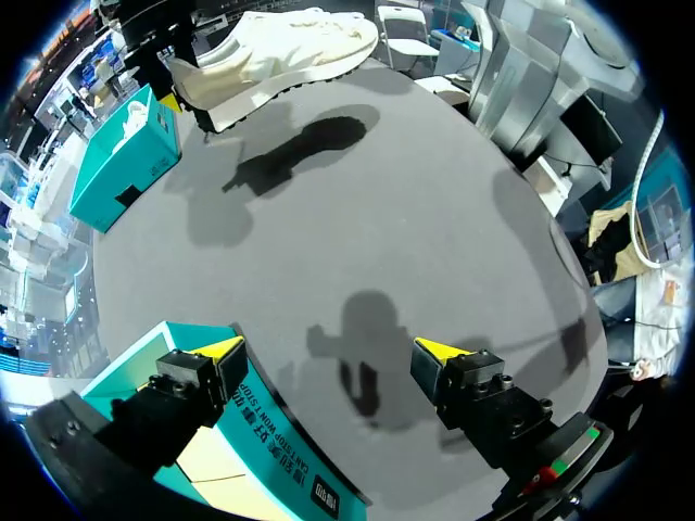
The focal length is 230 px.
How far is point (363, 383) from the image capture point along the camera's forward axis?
268 mm

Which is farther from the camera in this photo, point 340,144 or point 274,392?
point 340,144

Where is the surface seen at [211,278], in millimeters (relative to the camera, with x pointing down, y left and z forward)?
(29, 199, 316)

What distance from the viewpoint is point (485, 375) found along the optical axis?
0.206 ft

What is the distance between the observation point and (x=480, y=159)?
36.5cm

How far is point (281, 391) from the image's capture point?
268 mm

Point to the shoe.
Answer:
(288,54)

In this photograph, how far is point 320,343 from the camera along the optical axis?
0.939 feet

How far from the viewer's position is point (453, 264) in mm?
309

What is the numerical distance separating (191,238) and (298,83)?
298 millimetres

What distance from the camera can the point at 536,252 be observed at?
30.7cm

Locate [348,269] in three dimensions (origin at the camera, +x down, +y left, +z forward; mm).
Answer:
(13, -11, 313)

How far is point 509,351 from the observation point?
0.265 m

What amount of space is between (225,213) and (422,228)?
31.9cm

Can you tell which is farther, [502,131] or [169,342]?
[502,131]

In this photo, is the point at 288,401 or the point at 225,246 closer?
the point at 288,401

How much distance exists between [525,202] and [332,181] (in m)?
0.379

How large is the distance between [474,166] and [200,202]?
51.7 cm
